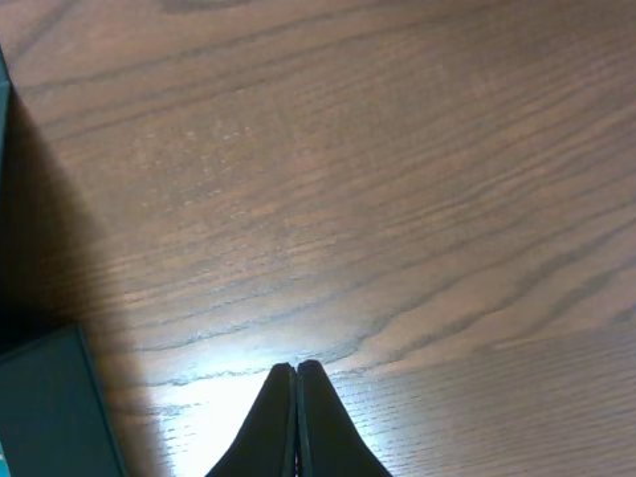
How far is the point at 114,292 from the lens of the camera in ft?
0.920

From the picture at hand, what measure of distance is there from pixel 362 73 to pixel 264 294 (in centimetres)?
14.6

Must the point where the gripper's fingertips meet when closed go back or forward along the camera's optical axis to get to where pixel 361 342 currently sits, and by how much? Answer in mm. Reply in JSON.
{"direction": "forward", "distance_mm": 174}

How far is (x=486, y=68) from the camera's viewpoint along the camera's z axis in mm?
246

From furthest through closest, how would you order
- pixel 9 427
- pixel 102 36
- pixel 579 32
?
pixel 102 36, pixel 579 32, pixel 9 427

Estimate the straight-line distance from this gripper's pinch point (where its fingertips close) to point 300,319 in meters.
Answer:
0.177

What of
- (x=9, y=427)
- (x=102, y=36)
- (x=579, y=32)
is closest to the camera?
(x=9, y=427)

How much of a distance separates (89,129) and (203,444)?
22.3 cm

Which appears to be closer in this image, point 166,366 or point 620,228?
point 620,228

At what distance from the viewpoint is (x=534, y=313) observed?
258mm

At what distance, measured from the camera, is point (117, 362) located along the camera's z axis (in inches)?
11.24

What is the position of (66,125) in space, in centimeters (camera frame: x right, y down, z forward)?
(-16.6, -7.5, 27.2)

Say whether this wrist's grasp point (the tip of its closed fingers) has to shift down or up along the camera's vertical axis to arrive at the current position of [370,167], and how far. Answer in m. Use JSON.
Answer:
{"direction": "up", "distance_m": 0.076}

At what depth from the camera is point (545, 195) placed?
0.823ft

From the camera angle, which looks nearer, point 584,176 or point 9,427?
point 9,427

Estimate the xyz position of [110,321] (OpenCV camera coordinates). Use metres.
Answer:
(-0.141, 0.056, 0.283)

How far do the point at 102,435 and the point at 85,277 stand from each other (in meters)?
0.109

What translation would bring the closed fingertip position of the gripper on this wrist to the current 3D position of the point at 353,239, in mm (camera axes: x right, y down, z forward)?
(27, -34, 168)

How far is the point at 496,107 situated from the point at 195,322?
0.224 meters

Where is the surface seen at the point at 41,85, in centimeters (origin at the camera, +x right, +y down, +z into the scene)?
(-18.2, -10.1, 27.0)

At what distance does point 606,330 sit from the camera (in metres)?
0.255

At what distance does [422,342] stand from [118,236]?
8.08 inches

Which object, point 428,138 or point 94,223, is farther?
point 94,223

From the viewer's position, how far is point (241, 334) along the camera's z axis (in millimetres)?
275

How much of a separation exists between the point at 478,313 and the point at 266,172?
152 mm

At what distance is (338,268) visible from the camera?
265 millimetres

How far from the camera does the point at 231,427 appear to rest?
0.283 metres
